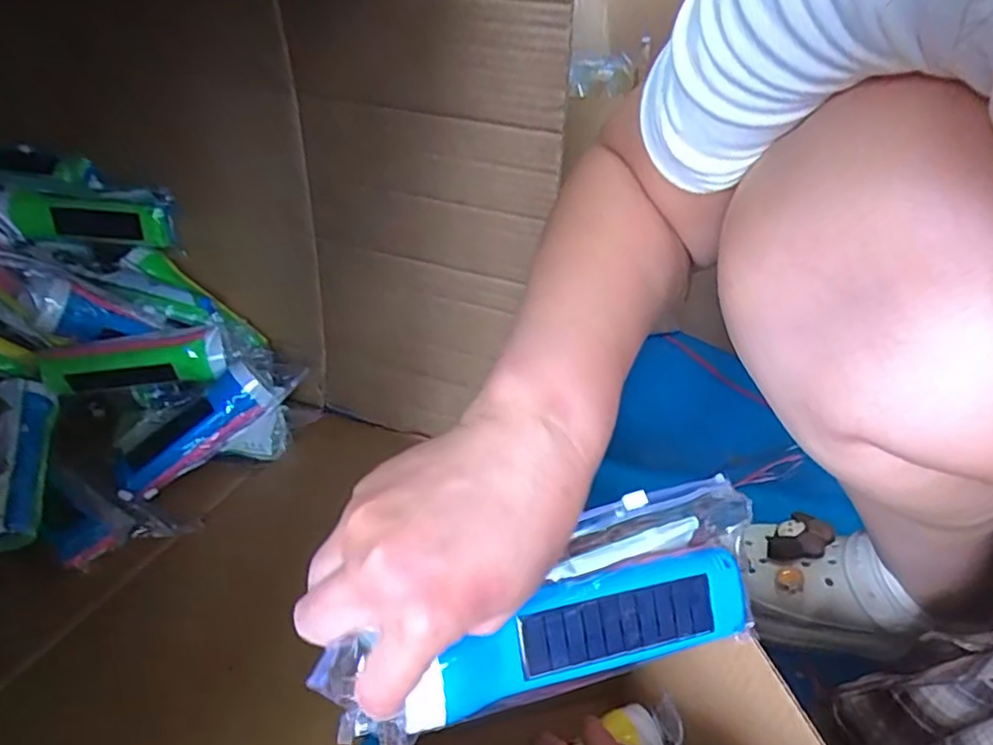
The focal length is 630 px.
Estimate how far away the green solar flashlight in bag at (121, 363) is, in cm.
61.4
